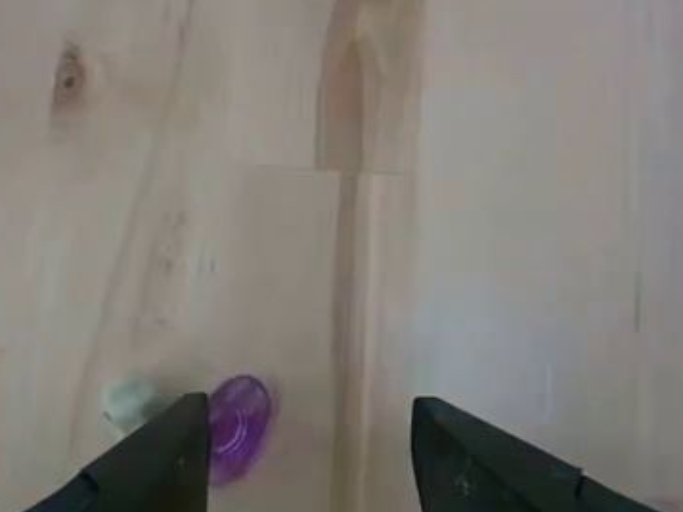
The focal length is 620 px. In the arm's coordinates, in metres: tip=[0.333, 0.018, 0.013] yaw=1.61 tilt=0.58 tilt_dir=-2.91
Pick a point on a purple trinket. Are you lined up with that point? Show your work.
Purple trinket: at (236, 425)
Where the gripper would land: (317, 427)
Error right in the picture ≈ -0.017 m
Error up in the picture ≈ 0.001 m
Picture right, in the arm's axes = (cos(yaw), sin(yaw)) = (cos(1.61), sin(1.61)) = (-0.039, 0.999)
Picture up, in the arm's axes = (-sin(yaw), cos(yaw)) = (-0.999, -0.039)
Move = error right · picture right + error up · picture up = -0.017 · (-0.039, 0.999) + 0.001 · (-0.999, -0.039) = (0.000, -0.017) m
New position = tip + move = (0.333, 0.018) + (0.000, -0.017) = (0.333, 0.001) m
Distance to move = √(0.000² + (-0.017)²) = 0.017 m
Lined up (within 0.02 m)? 0.017 < 0.02, so yes
